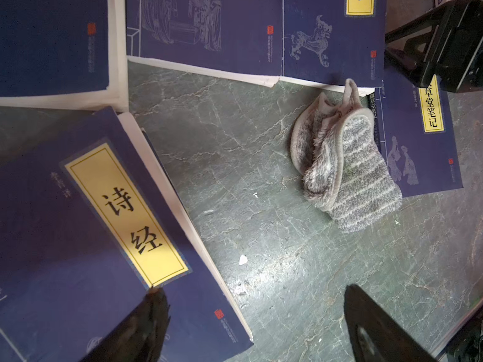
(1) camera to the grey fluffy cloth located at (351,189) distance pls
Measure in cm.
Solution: 20.2cm
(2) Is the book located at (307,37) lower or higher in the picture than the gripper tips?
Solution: higher
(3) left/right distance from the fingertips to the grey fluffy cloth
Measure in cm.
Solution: right by 9.1cm
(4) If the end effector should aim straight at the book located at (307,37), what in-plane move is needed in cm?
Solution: right by 5.4cm, then up by 11.0cm
